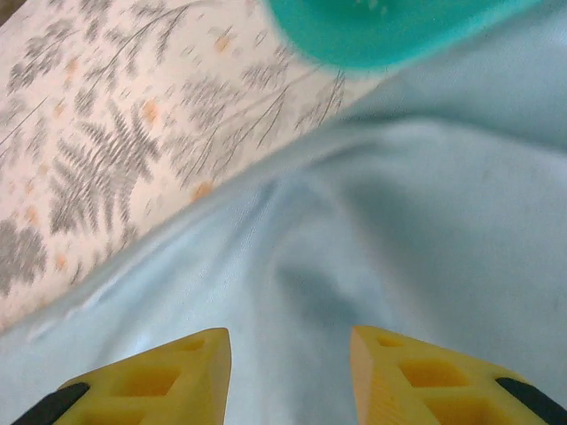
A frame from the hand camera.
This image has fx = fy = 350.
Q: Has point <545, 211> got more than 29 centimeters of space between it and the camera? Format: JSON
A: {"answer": false}
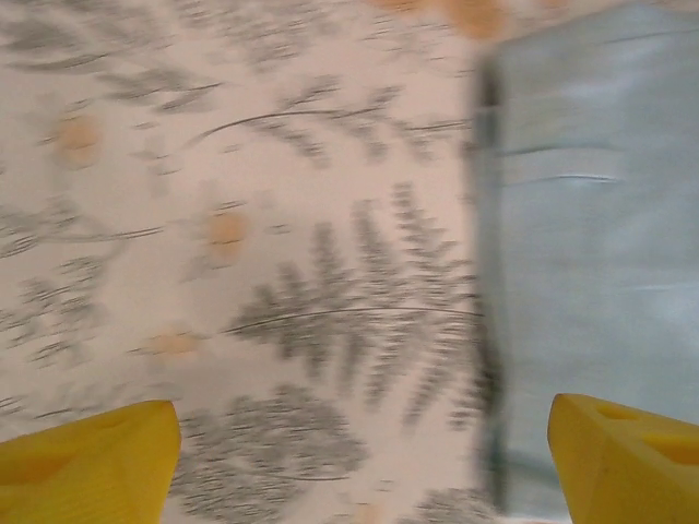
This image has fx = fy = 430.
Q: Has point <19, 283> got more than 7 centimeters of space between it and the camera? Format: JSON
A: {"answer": true}
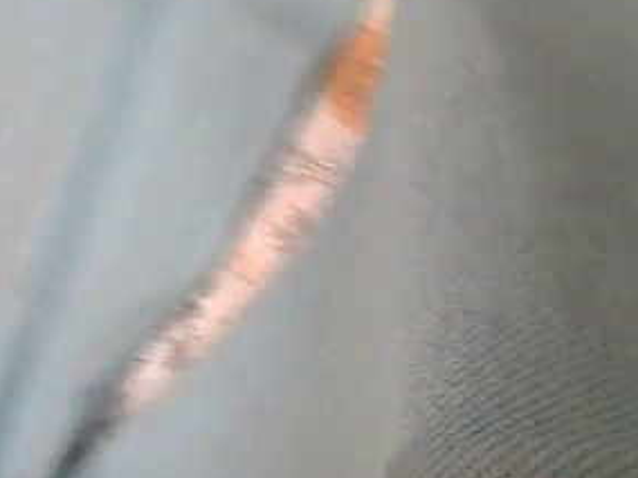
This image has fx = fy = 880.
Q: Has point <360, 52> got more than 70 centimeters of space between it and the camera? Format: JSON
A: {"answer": false}
